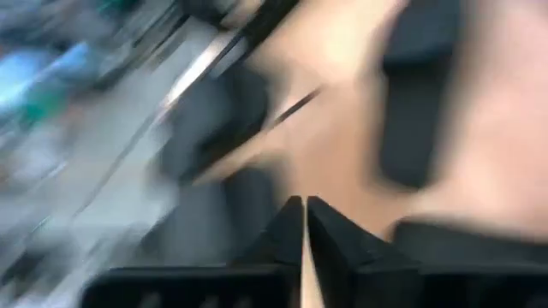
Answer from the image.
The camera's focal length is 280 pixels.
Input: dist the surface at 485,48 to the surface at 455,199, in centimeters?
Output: 16.7 cm
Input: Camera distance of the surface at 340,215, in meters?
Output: 0.086 m
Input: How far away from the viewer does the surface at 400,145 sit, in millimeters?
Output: 319 mm
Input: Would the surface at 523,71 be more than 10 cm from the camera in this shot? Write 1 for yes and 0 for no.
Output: 1
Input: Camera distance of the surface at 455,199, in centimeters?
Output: 29.2 cm
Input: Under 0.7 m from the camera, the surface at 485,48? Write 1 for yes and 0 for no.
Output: 1
